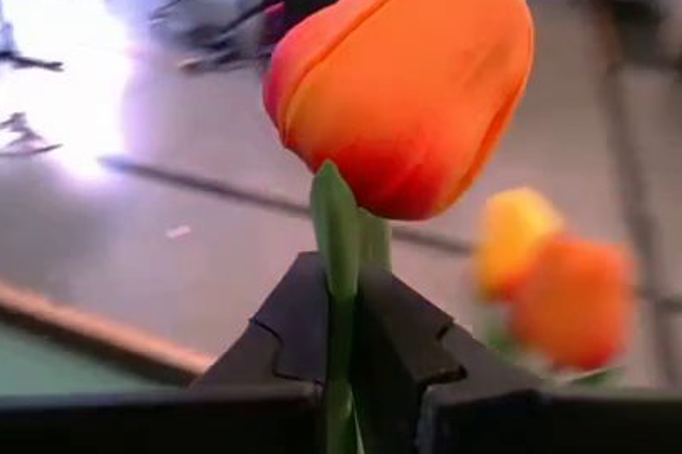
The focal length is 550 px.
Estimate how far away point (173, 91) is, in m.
2.93
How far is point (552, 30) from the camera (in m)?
3.88
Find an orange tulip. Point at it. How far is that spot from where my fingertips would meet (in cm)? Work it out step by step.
Where the fingertips would meet: at (348, 277), depth: about 10.9 cm
Orange tulip: at (397, 74), depth: about 9.7 cm
Ahead = object depth - fingertip depth = 9.7 - 10.9 = -1.2 cm
Right of the fingertips: about 0.8 cm
Down from the fingertips: about -3.8 cm
Distance = sqrt(ahead^2 + right^2 + down^2) = sqrt((-1.2)^2 + 0.8^2 + (-3.8)^2) = 4.1 cm
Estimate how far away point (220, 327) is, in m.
1.64
